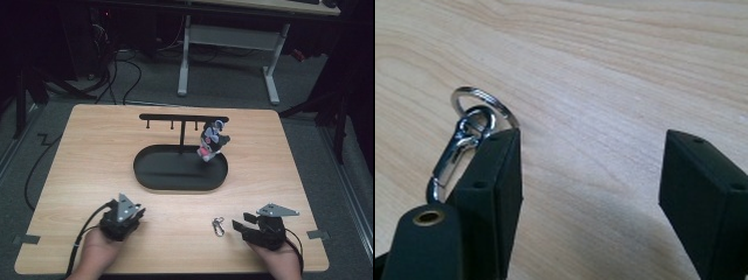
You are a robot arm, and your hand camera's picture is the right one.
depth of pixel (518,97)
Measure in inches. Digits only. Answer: 6.3
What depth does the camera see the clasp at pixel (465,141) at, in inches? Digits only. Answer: 5.6
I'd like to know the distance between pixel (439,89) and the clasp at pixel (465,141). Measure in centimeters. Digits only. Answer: 4.3
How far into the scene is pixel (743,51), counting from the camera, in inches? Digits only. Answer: 5.9
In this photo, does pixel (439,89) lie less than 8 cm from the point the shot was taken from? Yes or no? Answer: No.
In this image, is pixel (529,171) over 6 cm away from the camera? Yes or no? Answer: Yes.
